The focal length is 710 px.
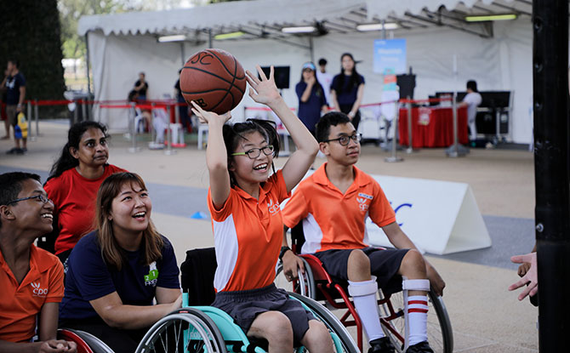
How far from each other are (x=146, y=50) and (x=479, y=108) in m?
10.3

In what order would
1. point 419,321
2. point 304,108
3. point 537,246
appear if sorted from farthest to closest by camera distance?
point 304,108
point 419,321
point 537,246

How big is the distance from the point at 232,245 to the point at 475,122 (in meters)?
15.4

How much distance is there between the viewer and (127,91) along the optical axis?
70.7 ft

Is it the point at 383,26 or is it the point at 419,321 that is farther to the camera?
the point at 383,26

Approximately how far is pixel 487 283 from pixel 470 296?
38 centimetres

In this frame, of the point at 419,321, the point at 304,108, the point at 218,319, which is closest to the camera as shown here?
the point at 218,319

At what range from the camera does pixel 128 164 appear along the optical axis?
44.9 feet

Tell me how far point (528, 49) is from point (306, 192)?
14016 mm

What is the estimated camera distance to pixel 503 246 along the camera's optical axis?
6785 millimetres

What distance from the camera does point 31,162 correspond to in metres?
13.7

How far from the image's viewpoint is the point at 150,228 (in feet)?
11.1

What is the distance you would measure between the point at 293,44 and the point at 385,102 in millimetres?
6440

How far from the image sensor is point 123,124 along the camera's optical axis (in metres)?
22.1

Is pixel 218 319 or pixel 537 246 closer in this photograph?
pixel 537 246

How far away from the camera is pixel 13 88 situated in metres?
16.2

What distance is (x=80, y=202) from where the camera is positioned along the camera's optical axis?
4.33 meters

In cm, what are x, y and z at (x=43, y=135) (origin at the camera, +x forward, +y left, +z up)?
(2030, 690, 117)

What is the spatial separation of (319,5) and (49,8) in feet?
50.1

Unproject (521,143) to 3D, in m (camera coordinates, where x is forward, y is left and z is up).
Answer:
(17.53, -5.83, 0.82)

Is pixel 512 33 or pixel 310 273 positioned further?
pixel 512 33

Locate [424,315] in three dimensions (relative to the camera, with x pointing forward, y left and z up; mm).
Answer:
(3506, -687, -685)

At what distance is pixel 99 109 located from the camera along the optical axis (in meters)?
20.8
